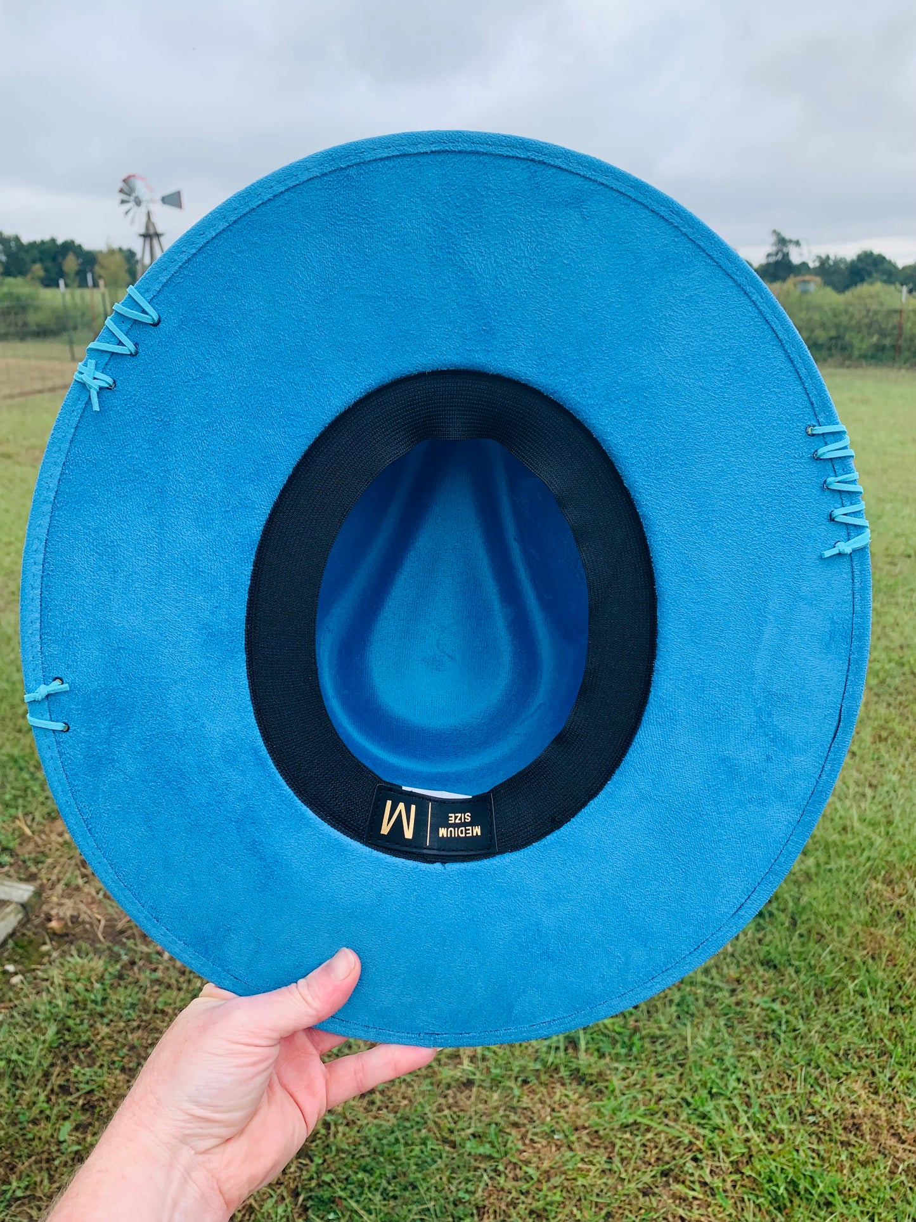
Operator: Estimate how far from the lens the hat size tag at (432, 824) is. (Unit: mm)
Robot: 518 millimeters from the camera.
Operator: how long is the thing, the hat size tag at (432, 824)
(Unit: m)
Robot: My estimate is 0.056 meters.
